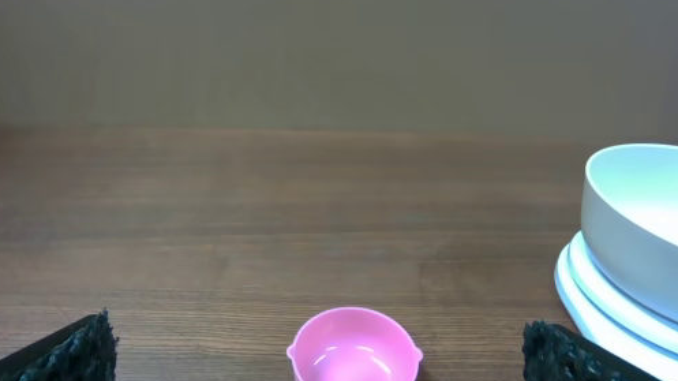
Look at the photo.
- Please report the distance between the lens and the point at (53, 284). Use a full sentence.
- Relative to the camera, the point at (53, 284) sits at a depth of 34.3 cm.
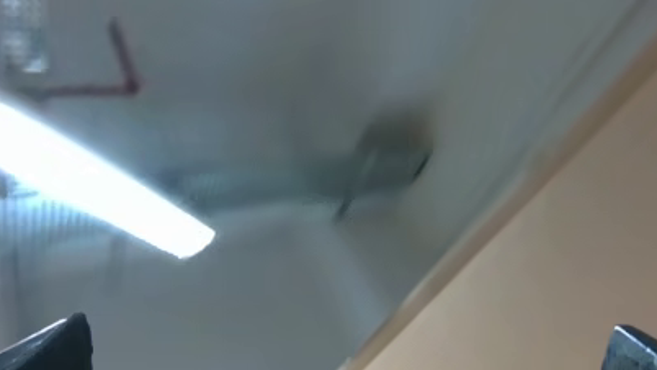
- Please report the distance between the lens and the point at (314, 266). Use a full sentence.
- Relative to the camera, the point at (314, 266) sits at a depth of 308.9 cm.
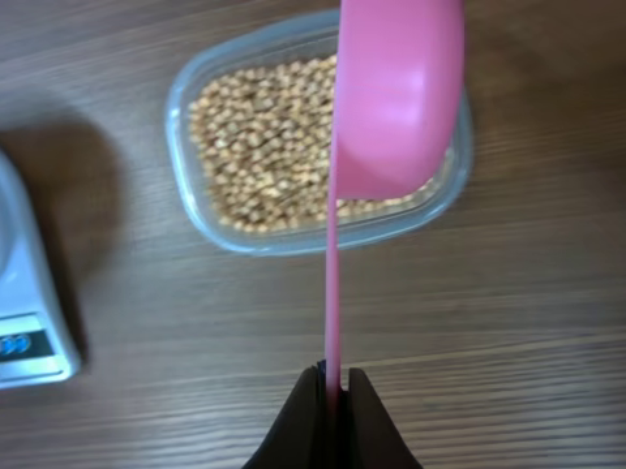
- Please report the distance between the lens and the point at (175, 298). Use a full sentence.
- Relative to the camera, the point at (175, 298) sits at a depth of 33.6 cm.
